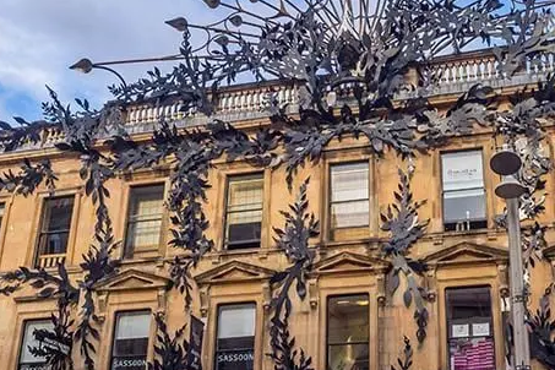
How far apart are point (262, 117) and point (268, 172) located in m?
1.55

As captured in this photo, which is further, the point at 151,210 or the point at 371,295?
the point at 151,210

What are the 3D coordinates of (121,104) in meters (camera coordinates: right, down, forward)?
(-4.36, -2.26, 23.43)

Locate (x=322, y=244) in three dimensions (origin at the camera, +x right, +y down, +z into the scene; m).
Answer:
(1.10, 1.43, 19.54)

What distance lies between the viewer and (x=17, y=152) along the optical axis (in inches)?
948

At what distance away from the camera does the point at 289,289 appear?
19348 millimetres

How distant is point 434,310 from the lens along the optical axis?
59.2 ft

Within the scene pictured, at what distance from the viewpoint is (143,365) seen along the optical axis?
792 inches

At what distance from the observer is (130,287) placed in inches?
817

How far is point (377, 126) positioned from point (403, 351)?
5724 millimetres

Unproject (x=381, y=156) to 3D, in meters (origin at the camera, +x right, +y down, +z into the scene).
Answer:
(2.60, -0.72, 20.13)

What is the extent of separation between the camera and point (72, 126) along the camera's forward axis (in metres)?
23.6

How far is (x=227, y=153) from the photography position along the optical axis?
21.6 m

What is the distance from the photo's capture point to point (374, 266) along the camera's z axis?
18.7 metres

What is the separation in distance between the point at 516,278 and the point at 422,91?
10.1m

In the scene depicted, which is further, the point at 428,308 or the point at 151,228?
the point at 151,228

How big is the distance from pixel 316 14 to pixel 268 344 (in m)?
8.84

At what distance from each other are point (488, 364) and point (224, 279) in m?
6.60

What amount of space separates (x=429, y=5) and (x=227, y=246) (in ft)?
26.8

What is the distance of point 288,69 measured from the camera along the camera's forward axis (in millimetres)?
21622
